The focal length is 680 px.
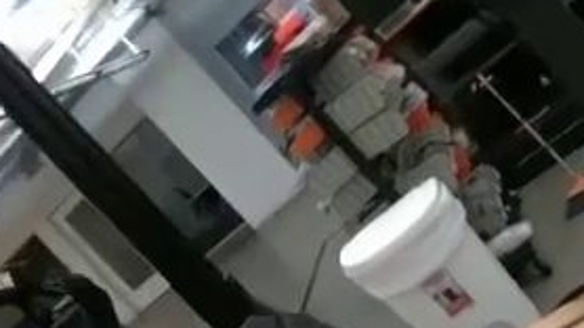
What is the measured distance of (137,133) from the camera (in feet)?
16.87

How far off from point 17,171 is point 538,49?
15.477 ft

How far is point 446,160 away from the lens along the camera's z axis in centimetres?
278.2

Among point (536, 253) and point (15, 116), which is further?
point (536, 253)

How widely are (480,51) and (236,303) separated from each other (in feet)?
11.34

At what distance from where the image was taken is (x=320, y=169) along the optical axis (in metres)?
2.65

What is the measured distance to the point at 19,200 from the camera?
478.4cm

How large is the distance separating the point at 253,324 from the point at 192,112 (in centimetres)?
511.9

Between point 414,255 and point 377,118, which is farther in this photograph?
point 377,118

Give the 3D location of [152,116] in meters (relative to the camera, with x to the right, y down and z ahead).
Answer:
(-1.079, -0.358, 5.152)

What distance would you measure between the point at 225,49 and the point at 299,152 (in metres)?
2.53

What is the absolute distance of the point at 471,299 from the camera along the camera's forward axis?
227.2 cm

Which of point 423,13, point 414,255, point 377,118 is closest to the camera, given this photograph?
point 414,255

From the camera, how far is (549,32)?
0.57 meters

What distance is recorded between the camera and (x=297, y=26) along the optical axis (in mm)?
3189

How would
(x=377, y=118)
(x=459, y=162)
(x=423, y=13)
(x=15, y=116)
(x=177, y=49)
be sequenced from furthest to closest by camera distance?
(x=177, y=49), (x=423, y=13), (x=459, y=162), (x=377, y=118), (x=15, y=116)

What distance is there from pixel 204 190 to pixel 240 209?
0.31 m

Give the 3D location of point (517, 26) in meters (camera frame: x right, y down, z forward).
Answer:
(0.177, -0.108, 0.577)

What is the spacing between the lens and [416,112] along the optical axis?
9.046ft

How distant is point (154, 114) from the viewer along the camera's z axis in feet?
16.90

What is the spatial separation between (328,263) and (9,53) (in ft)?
13.09

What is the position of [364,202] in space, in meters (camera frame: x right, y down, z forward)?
(0.271, 0.155, 2.682)
